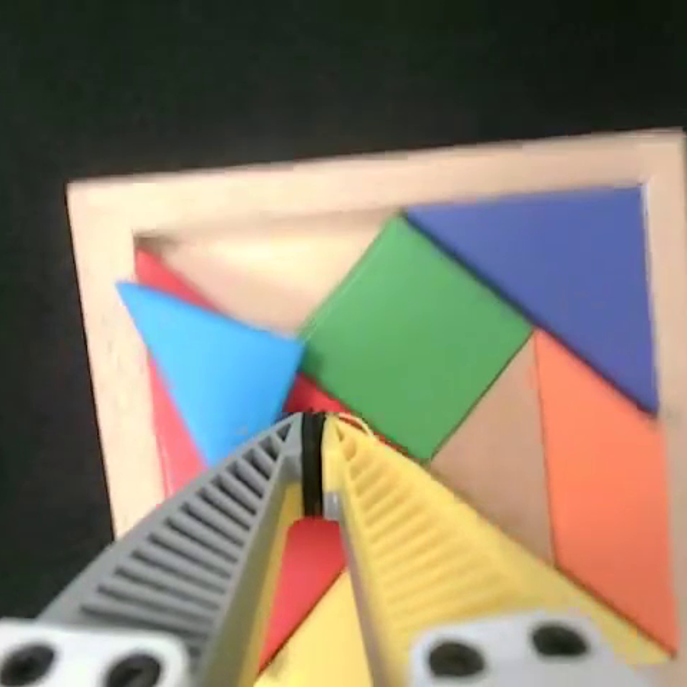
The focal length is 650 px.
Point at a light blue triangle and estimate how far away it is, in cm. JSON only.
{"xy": [212, 358], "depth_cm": 12.2}
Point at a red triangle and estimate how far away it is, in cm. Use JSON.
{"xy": [163, 415], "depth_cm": 12.5}
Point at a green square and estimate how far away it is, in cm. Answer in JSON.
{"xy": [412, 337], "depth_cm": 13.2}
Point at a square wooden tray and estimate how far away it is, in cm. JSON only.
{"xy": [335, 178], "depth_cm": 12.8}
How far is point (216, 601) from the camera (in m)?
0.08
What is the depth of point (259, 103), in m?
0.13
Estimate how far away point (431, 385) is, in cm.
13.2
